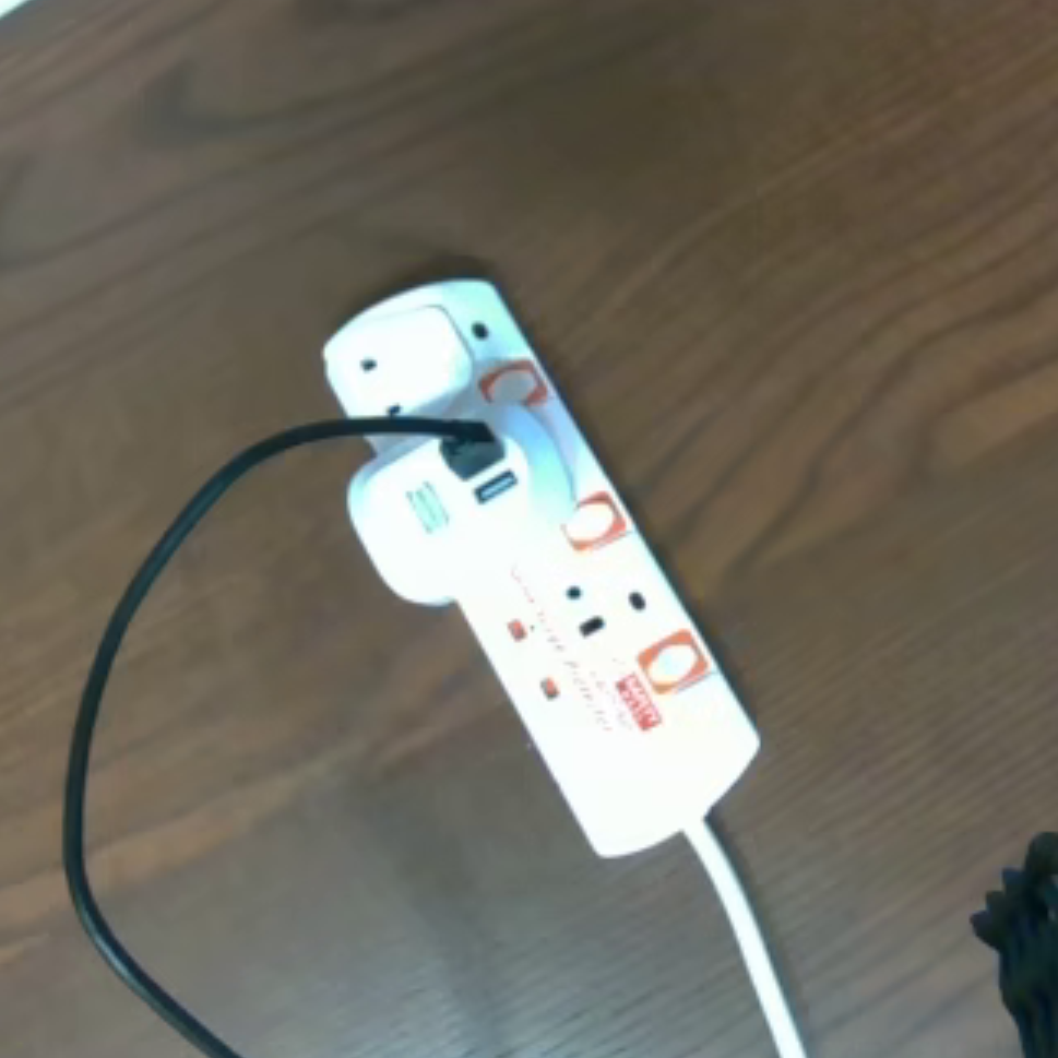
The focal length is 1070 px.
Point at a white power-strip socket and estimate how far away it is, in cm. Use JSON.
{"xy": [542, 561], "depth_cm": 36.1}
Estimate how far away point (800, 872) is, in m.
0.363
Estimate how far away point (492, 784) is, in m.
0.380
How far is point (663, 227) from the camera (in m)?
0.397
